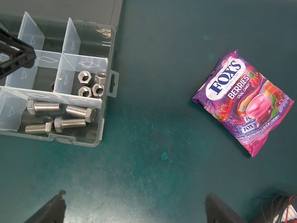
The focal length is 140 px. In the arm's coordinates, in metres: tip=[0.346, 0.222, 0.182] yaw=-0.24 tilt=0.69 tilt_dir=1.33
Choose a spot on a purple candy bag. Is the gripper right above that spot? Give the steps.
Purple candy bag: at (243, 100)
Spot straight below the gripper: (133, 172)
Error right in the picture ≈ 0.193 m
Error up in the picture ≈ 0.116 m
Picture right, in the arm's axes = (cos(yaw), sin(yaw)) = (cos(-0.24), sin(-0.24)) = (0.971, -0.238)
Picture up, in the arm's axes = (-sin(yaw), cos(yaw)) = (0.238, 0.971)
Move = error right · picture right + error up · picture up = 0.193 · (0.971, -0.238) + 0.116 · (0.238, 0.971) = (0.215, 0.067) m
Goal = tip + move = (0.346, 0.222) + (0.215, 0.067) = (0.561, 0.289) m
Distance to move = √(0.215² + 0.067²) = 0.225 m
Lined up (within 0.02 m)? 0.225 ≥ 0.02, so no
